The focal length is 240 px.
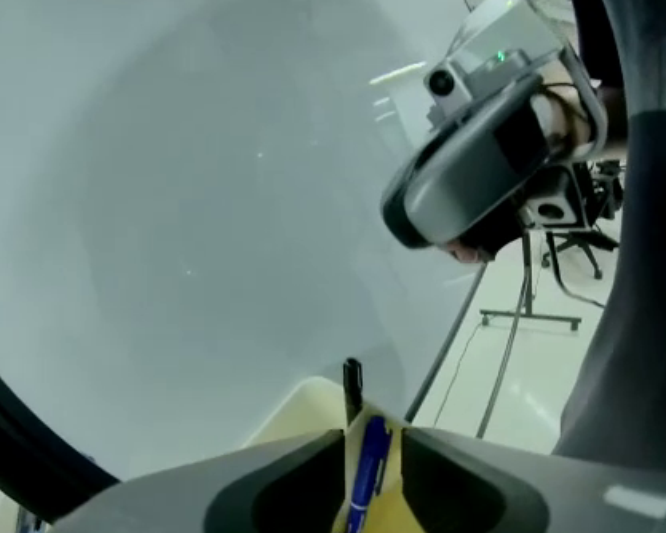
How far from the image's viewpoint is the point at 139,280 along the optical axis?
0.579ft

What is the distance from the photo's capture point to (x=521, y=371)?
1614 mm

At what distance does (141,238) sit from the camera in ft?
0.593

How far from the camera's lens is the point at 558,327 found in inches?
66.85

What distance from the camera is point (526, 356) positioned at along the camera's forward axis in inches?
65.91

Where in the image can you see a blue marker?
(361, 482)

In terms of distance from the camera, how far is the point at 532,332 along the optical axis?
179.1 centimetres

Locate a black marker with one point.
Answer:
[353,386]
